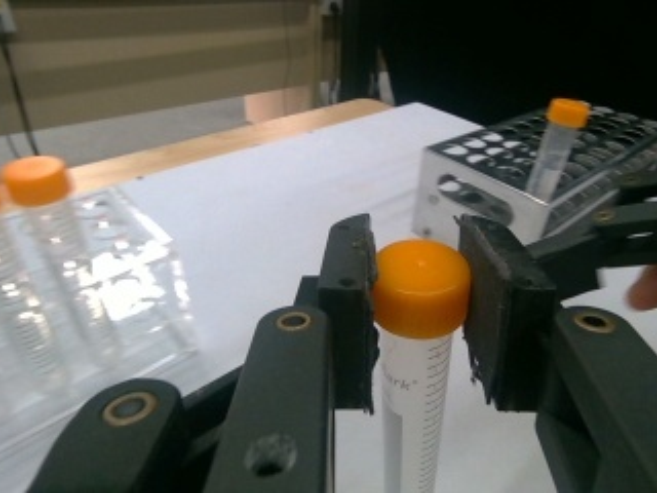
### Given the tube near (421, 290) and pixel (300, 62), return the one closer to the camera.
The tube near (421, 290)

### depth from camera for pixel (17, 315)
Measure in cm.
19 cm

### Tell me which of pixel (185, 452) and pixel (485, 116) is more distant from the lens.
Pixel (485, 116)

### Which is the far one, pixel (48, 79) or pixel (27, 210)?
Pixel (48, 79)

